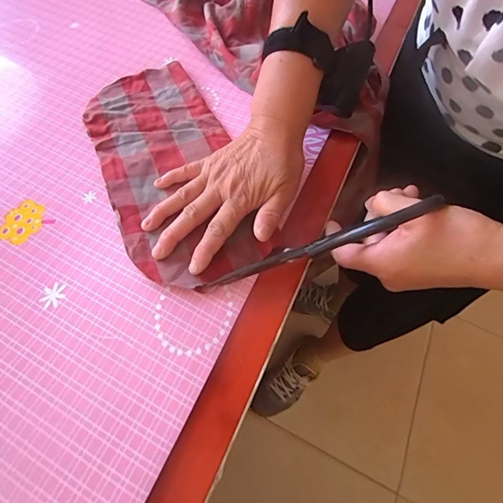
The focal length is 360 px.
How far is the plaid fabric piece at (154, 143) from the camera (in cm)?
37.9
